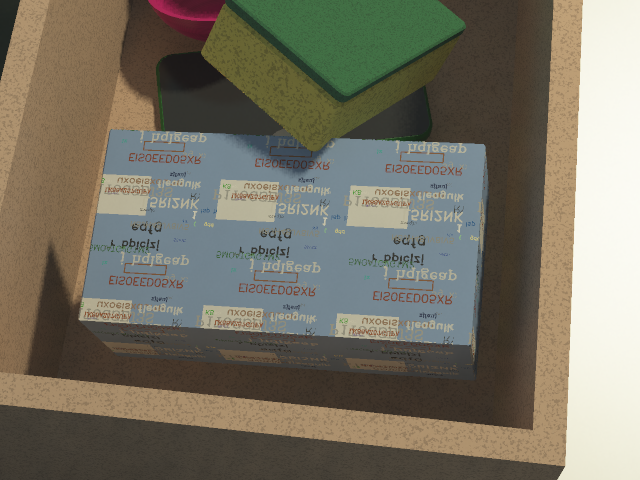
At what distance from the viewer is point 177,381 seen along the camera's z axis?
29.34 inches

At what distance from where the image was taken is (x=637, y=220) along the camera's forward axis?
2.595 feet

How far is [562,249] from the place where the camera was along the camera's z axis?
595 millimetres

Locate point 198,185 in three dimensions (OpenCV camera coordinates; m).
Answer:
(-0.056, -0.025, 0.644)

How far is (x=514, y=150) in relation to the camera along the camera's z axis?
0.772 metres

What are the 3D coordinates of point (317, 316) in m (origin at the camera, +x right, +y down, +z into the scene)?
(-0.001, 0.034, 0.615)

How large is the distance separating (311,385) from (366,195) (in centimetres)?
15.3

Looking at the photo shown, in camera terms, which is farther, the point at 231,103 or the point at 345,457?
the point at 231,103

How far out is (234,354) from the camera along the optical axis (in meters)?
0.660

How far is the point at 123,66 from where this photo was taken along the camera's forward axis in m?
0.829

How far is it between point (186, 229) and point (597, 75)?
31.3cm

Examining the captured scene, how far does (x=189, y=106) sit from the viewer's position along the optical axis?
808 mm

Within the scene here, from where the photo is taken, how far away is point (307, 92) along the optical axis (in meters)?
0.625

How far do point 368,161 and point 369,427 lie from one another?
0.134m

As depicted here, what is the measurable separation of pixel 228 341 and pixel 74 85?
17.0 centimetres

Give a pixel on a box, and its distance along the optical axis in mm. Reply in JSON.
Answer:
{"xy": [290, 252], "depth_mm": 626}

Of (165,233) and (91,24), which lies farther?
(91,24)

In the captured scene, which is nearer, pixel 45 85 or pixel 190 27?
pixel 45 85
